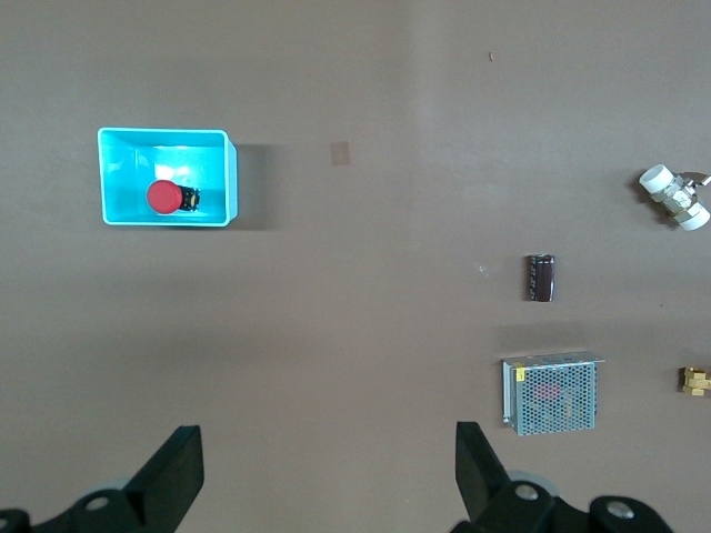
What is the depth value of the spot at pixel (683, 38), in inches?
About 22.0 inches.
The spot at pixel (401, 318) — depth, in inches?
About 23.4 inches.
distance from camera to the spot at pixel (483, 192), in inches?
About 22.7 inches.
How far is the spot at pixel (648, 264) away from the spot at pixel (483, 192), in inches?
About 10.2 inches.
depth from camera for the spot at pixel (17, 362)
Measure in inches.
About 22.9 inches.
